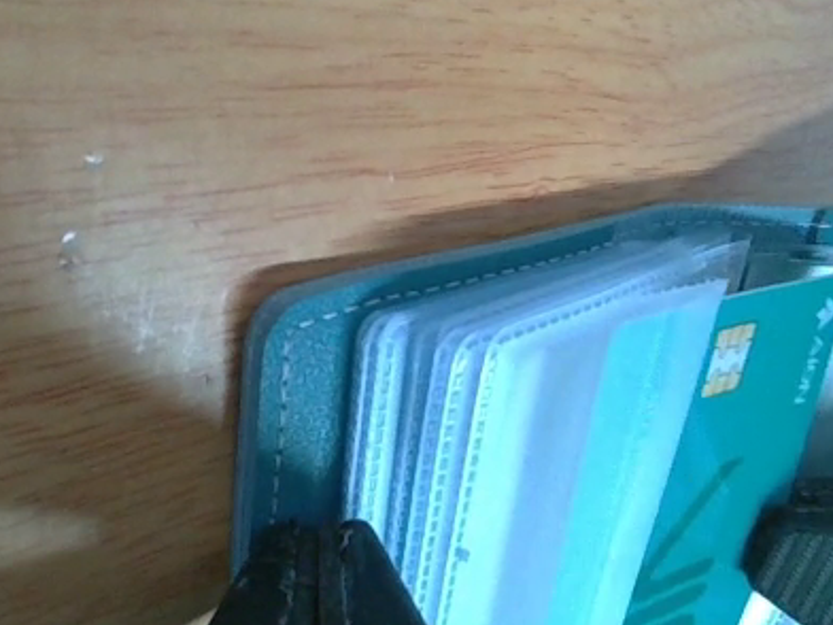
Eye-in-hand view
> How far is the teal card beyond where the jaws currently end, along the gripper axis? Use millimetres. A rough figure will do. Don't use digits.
thirty-two millimetres
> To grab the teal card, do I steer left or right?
right
